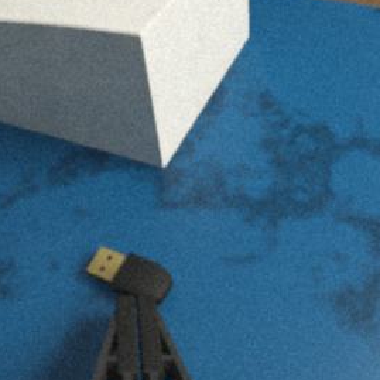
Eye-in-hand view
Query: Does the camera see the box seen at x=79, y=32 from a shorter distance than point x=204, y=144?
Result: yes
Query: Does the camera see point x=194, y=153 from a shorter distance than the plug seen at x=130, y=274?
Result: no
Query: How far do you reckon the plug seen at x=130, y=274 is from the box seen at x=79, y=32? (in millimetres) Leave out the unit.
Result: 92
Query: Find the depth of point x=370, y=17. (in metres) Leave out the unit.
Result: 0.284
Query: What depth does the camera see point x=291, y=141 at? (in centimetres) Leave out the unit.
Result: 21.2
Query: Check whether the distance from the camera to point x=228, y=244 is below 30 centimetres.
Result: yes
